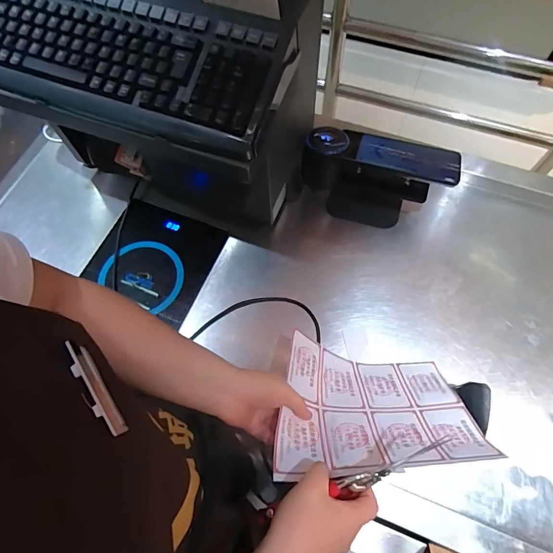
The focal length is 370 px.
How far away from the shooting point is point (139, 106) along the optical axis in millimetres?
439

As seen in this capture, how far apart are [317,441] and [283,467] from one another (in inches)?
2.16

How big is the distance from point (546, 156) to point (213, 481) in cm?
153.8

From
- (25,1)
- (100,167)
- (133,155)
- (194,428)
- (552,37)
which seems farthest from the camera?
(552,37)

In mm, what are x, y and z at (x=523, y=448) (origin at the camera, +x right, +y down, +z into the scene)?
(329, 230, 494)

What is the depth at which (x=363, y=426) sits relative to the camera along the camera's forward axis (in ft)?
1.454

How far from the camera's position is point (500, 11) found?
1.648 metres

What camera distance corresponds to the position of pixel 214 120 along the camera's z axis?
41.8 cm

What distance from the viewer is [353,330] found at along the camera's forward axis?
0.574 m

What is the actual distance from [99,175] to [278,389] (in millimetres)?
556

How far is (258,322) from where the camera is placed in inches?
22.98

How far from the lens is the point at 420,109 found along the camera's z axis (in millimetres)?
1454

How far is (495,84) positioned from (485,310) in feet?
5.891

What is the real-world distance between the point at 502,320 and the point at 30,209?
0.832 m

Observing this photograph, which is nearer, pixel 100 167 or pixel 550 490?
pixel 550 490

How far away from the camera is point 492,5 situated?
164.0 centimetres

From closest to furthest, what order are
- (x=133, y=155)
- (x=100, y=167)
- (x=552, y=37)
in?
(x=133, y=155)
(x=100, y=167)
(x=552, y=37)

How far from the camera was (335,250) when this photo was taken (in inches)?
25.00

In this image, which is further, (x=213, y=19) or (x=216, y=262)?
(x=216, y=262)

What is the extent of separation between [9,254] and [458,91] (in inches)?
86.61

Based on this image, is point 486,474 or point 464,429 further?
point 486,474

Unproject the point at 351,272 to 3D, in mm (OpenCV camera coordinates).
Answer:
(125, -6, 615)

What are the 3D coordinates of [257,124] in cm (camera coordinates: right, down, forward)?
(-2.1, -16.7, 41.1)
